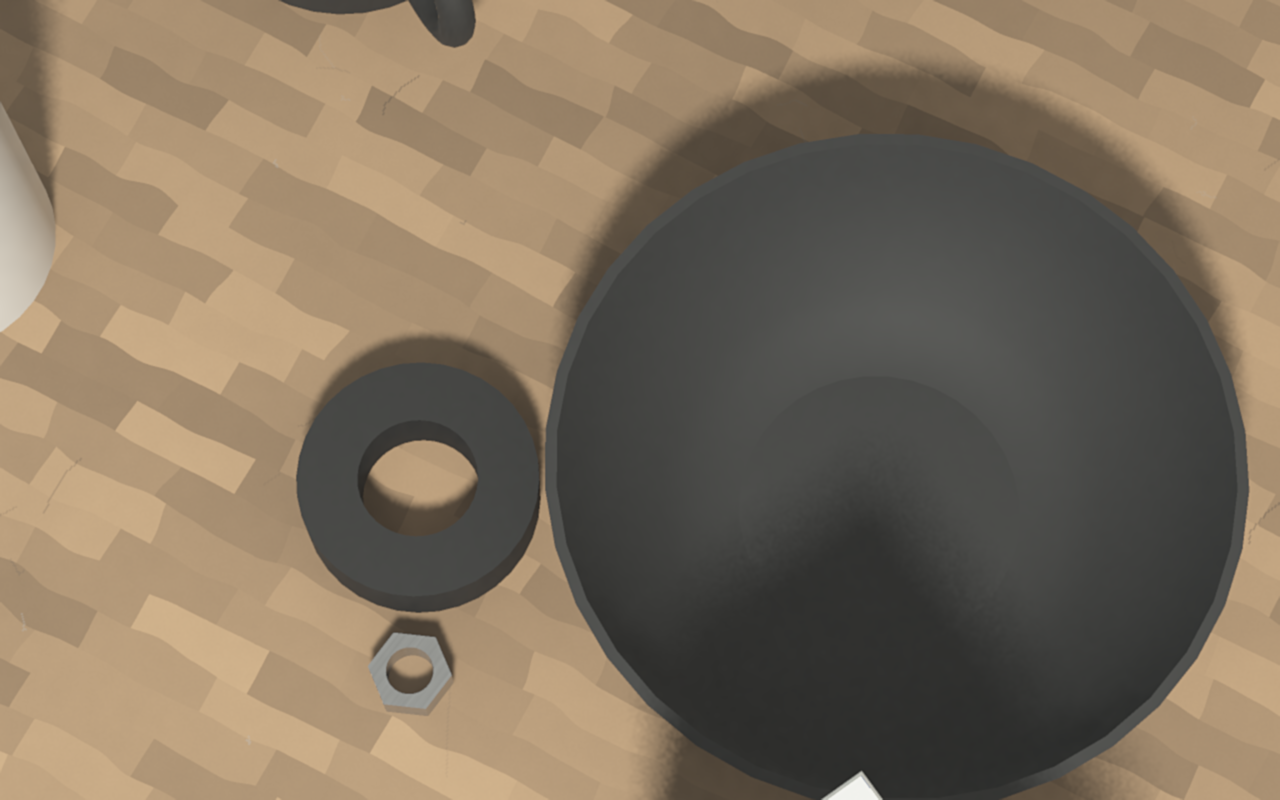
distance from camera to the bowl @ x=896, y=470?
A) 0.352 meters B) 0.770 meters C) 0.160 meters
B
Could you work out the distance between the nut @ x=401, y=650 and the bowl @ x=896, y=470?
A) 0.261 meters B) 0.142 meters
B
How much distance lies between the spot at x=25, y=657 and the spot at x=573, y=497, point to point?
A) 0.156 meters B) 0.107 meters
A
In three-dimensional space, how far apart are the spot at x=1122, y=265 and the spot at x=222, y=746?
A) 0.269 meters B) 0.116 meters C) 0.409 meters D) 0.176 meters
A
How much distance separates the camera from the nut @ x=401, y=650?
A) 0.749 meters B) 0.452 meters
A
